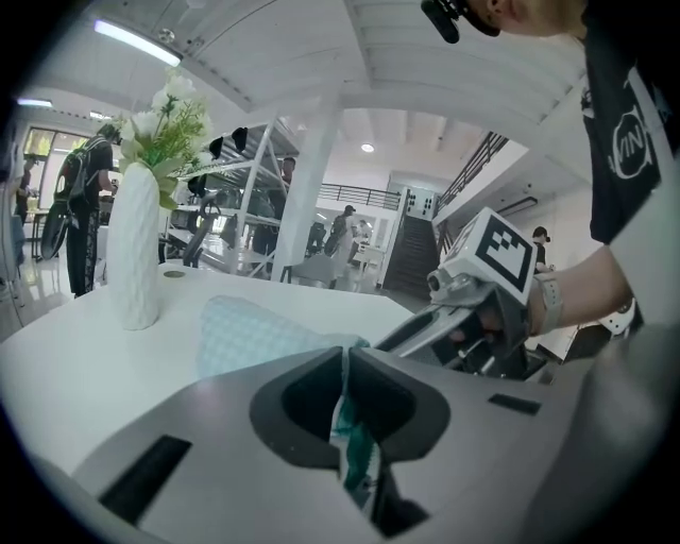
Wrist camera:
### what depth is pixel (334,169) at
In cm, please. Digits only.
674.5

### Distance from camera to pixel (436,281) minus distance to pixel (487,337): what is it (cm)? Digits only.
6.1

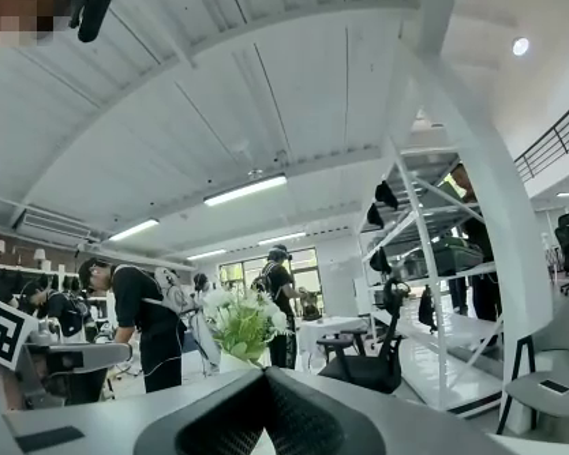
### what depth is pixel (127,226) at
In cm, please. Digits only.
332.7

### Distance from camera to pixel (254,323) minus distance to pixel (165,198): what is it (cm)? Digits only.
-276.8

